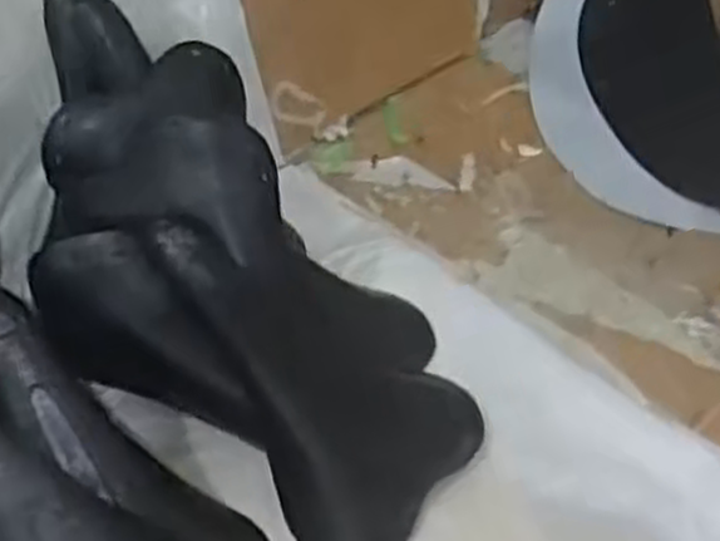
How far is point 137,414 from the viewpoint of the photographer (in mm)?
745

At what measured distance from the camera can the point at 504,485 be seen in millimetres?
675

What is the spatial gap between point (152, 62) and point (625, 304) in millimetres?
395

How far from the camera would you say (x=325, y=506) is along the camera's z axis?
0.667 meters

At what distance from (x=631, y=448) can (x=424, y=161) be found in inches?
13.07

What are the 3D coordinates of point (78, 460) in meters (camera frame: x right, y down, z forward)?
(-0.167, 0.115, 0.622)

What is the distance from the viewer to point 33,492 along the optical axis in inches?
21.83

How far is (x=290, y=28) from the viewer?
0.827 metres

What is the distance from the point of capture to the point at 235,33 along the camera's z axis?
2.561ft

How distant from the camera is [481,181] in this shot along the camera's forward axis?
2.828 feet

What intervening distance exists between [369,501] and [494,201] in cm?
30.3

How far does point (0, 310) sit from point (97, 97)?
0.161 meters

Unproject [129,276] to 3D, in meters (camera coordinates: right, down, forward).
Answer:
(-0.144, 0.005, 0.658)

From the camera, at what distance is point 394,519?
666 mm

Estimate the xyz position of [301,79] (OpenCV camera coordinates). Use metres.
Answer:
(-0.046, -0.161, 0.858)

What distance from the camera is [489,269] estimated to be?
79.7 centimetres

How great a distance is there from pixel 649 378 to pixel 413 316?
18.9 centimetres

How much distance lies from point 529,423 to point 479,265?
15.0 cm
